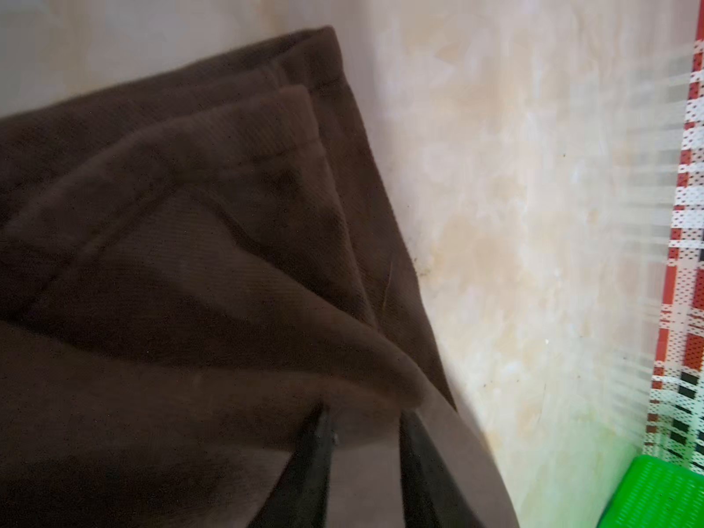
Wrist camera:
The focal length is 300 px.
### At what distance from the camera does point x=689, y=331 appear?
0.473 meters.

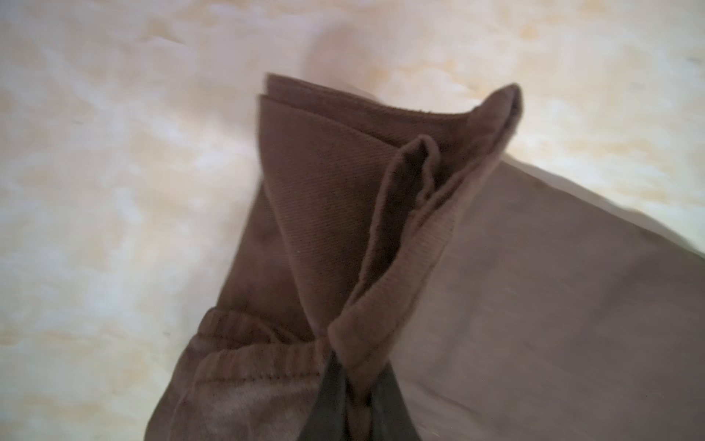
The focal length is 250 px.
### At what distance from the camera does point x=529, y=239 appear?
0.183 meters.

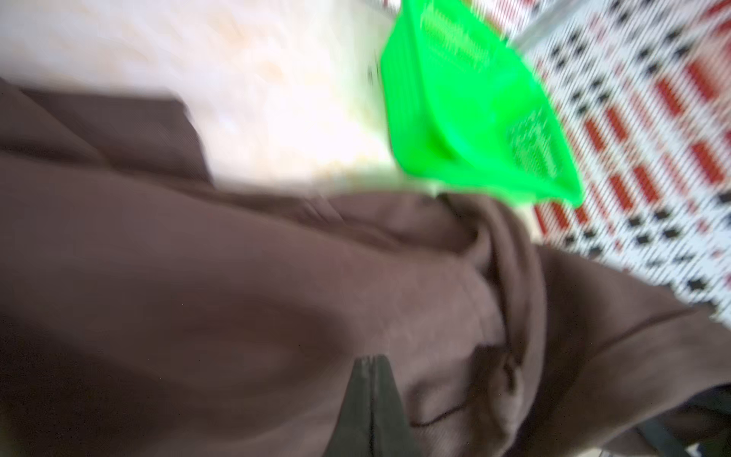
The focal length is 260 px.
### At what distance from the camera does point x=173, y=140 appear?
0.182 meters.

